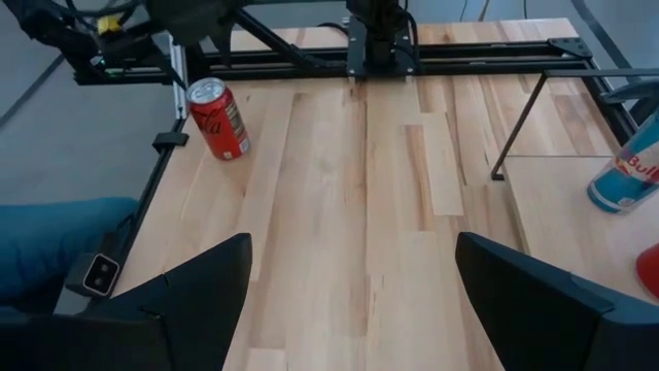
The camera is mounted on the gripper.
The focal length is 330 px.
Which direction, left or right, aligns the end effector with the blue can at (625,183)? Answer in a sentence.
The side of the gripper that the blue can at (625,183) is on is the right.
By how much, and which way, is the red can at (211,102) off to the side of the gripper in cm? Answer in a sentence.
Seen from the wrist camera, the red can at (211,102) is offset from the fingertips by 17.1 centimeters left.
How far does the red can at (211,102) lie from the point of view of this shot in cm? Use a full sentence.
The distance from the camera to the red can at (211,102) comes out to 46.0 centimeters.
Vertically, in the gripper's view, how far is the red can at (211,102) from the jaws' center line in cm? Answer in a sentence.
From the hand camera's perspective, the red can at (211,102) is offset from the gripper centerline by 0.4 centimeters up.
